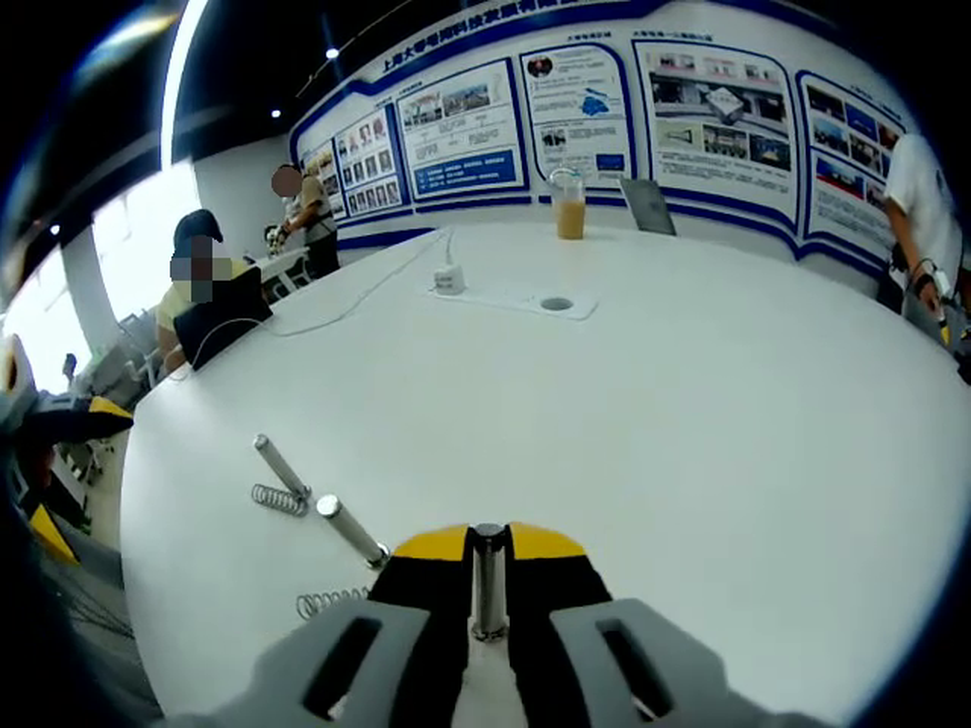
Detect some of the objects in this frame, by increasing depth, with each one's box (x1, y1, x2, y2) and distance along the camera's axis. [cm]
1. metal spring: [296, 587, 370, 620], 12.3 cm
2. metal spring: [252, 484, 308, 517], 18.7 cm
3. white charger: [434, 262, 466, 296], 44.5 cm

